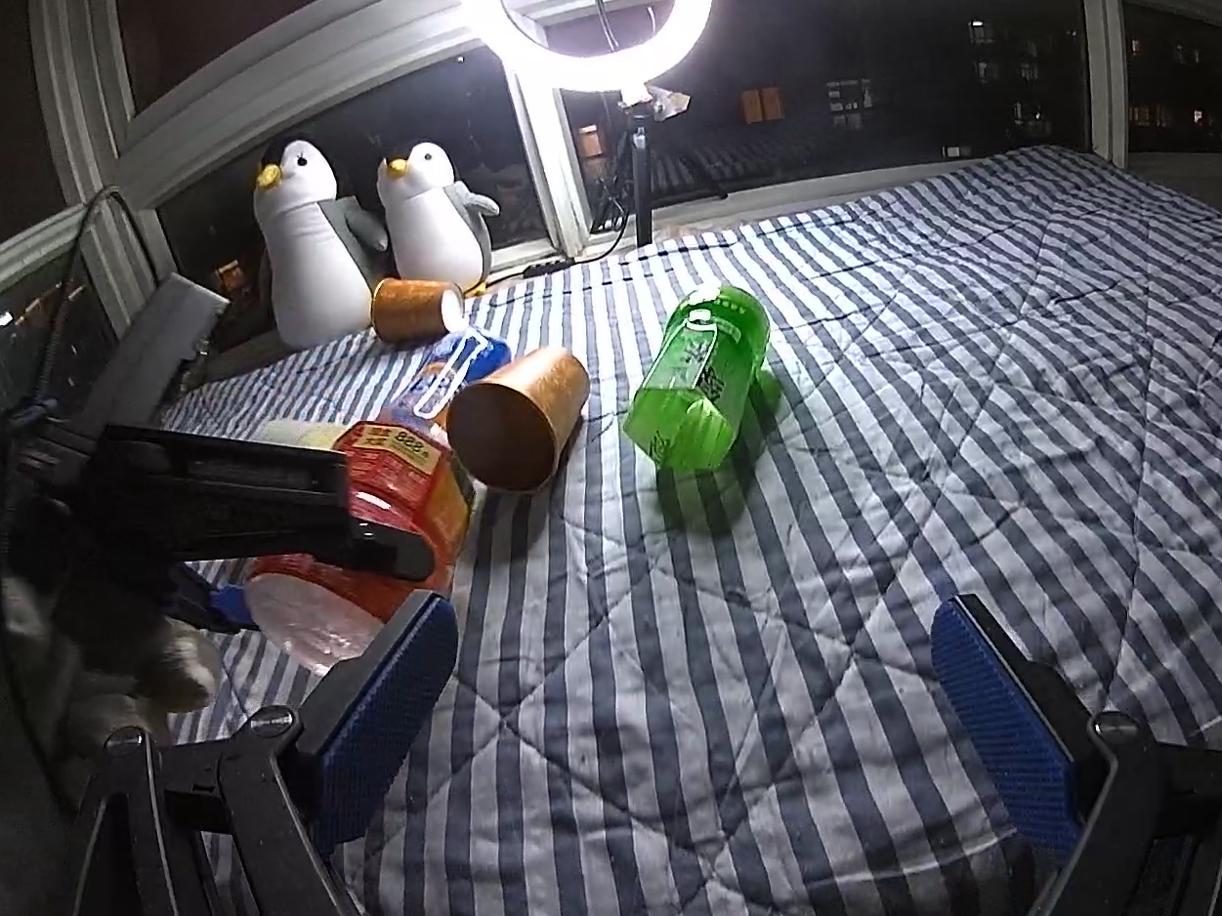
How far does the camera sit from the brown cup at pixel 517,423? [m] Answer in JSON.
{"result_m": 0.332}
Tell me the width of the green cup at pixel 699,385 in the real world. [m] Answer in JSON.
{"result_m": 0.057}
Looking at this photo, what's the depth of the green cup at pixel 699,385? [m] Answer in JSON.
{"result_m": 0.310}
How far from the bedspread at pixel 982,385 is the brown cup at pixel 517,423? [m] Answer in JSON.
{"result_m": 0.283}
